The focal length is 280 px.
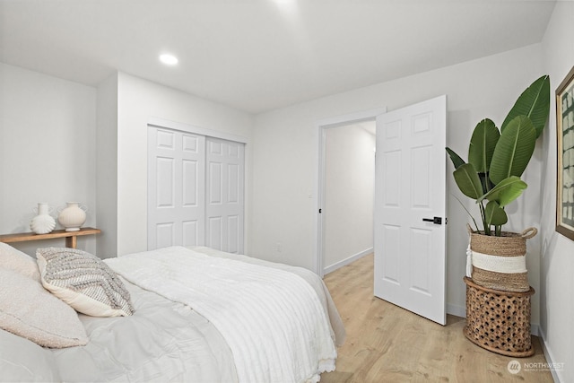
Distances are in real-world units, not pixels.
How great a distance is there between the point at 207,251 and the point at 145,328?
1297 millimetres

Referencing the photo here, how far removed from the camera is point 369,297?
3219 mm

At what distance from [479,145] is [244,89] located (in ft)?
8.55

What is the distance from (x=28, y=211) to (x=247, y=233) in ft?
8.79

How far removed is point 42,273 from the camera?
1145 mm

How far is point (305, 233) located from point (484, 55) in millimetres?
2804

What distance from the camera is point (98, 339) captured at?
0.99 meters

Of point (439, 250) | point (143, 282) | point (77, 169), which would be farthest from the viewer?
point (77, 169)

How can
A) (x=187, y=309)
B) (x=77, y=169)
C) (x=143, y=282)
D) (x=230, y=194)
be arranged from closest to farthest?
(x=187, y=309), (x=143, y=282), (x=77, y=169), (x=230, y=194)

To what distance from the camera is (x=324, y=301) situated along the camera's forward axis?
165 centimetres

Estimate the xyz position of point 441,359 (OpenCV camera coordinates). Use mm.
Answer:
(1110, 1203, 1988)

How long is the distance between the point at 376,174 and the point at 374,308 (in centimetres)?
149

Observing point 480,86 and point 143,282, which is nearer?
point 143,282

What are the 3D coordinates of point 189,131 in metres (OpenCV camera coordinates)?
(-1.28, -0.79, 3.66)

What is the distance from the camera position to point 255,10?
198 centimetres

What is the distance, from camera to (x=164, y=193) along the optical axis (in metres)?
3.41

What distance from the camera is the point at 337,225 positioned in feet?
15.0

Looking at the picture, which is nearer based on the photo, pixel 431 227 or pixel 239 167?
pixel 431 227

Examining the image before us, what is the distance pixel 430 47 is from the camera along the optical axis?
2.45 metres

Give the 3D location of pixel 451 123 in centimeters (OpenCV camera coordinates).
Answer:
(165, -68, 277)

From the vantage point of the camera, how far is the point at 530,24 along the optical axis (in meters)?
2.12

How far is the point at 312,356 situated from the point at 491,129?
220 cm
